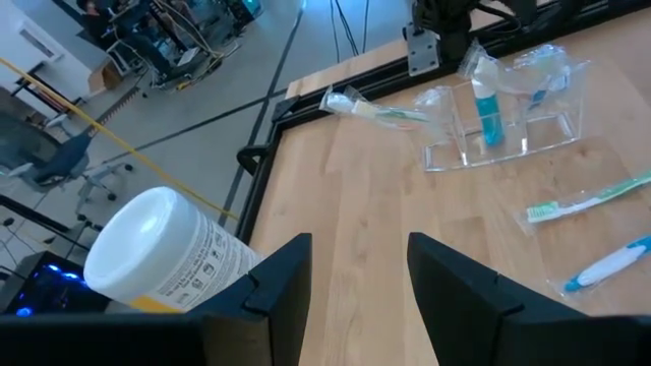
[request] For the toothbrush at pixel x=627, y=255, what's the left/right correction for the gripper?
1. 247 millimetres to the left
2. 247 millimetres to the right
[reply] 2
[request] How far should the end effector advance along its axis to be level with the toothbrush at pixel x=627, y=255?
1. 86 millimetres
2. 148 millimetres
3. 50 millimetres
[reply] 2
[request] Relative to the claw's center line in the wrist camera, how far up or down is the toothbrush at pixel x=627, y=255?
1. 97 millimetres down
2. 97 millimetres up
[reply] 1
